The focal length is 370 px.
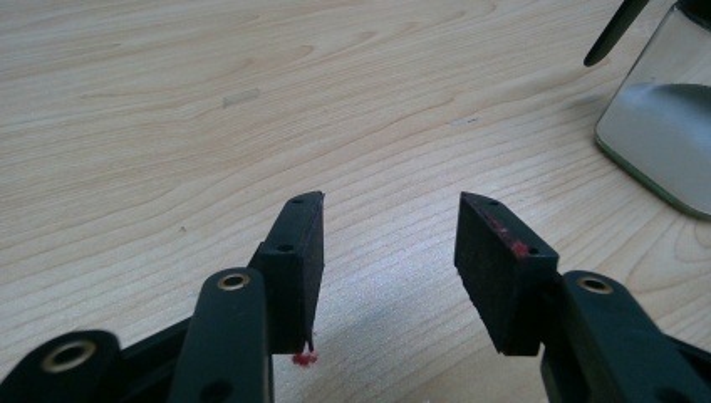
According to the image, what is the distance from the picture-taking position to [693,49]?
14.6 cm

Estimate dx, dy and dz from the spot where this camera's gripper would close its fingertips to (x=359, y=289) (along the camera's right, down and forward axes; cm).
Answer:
(-0.8, 2.5, 2.1)

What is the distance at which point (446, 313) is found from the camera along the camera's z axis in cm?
12.9

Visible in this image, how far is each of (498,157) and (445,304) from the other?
8.8 cm

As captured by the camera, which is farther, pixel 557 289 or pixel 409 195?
pixel 409 195

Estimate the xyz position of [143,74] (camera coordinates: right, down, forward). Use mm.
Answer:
(-131, -79, 223)

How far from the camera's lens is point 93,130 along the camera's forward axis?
18.8 cm

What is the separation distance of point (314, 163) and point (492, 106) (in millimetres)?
110

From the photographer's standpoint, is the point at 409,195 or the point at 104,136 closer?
the point at 409,195

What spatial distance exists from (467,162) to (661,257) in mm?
87

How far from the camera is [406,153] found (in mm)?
182

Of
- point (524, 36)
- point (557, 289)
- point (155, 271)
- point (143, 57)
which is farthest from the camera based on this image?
point (524, 36)

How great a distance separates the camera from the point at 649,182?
169 mm

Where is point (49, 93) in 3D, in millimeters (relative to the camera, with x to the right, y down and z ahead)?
(-177, -63, 208)

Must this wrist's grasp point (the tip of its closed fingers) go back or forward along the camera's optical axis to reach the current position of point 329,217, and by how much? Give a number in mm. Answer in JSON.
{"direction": "forward", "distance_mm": 42}

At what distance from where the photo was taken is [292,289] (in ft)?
0.242

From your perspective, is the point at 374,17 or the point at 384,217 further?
the point at 374,17

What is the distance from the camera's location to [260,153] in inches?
7.07

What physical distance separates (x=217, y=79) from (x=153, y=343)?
0.638ft

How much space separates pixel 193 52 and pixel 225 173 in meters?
0.121

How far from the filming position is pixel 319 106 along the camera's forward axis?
206 millimetres

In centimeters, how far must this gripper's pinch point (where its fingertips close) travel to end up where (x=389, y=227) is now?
4.0

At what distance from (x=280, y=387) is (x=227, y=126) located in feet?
0.438

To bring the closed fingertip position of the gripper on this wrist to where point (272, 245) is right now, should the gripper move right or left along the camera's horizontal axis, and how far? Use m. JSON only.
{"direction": "left", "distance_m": 0.027}

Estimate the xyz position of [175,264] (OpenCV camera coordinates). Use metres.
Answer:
(-0.069, 0.024, 0.139)

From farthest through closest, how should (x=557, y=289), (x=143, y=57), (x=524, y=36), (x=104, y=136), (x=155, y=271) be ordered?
(x=524, y=36), (x=143, y=57), (x=104, y=136), (x=155, y=271), (x=557, y=289)

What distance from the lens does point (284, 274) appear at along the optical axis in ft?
0.240
